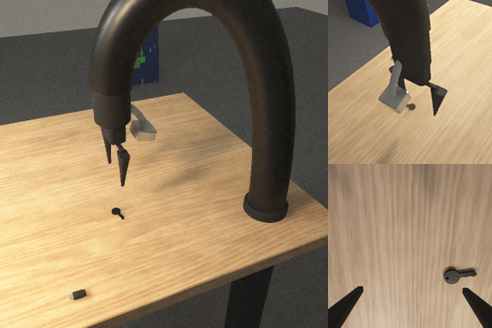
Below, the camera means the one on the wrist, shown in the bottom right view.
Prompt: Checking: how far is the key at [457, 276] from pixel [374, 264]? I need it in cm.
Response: 10.8 centimeters.

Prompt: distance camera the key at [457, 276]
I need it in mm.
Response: 146 millimeters.

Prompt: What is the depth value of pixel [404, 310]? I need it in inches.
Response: 6.8 inches.

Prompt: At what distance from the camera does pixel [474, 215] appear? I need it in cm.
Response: 13.0 centimeters.

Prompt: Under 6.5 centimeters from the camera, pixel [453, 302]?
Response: No.

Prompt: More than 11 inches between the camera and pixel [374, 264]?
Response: No.

